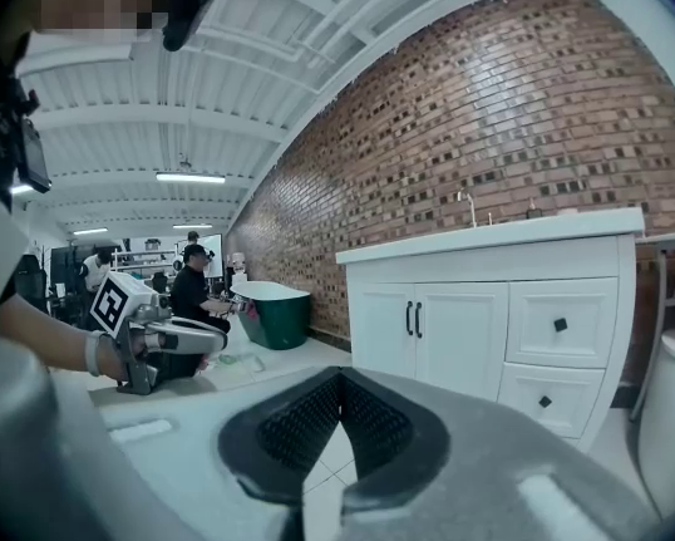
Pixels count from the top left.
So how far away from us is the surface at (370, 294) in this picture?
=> about 30.7 inches
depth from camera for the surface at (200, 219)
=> about 200.8 inches
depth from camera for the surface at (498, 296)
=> about 16.3 inches
